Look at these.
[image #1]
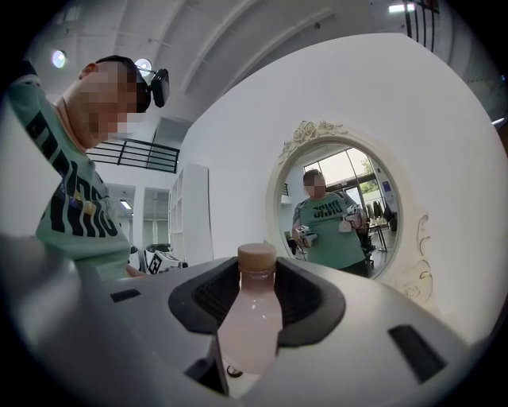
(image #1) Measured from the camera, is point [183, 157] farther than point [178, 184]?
Yes

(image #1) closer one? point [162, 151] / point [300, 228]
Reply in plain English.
Point [300, 228].

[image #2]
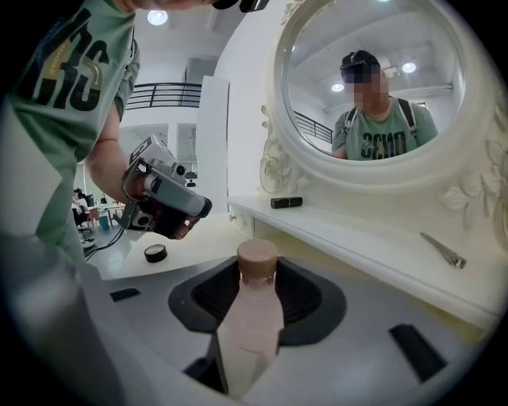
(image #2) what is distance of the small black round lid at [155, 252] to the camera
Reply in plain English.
It's 0.6 feet away.

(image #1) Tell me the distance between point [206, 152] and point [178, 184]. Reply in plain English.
Just about 1.6 feet.

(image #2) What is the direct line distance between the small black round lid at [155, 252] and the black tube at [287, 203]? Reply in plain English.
approx 1.0 feet

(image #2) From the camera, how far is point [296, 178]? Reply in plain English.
Roughly 0.9 feet.

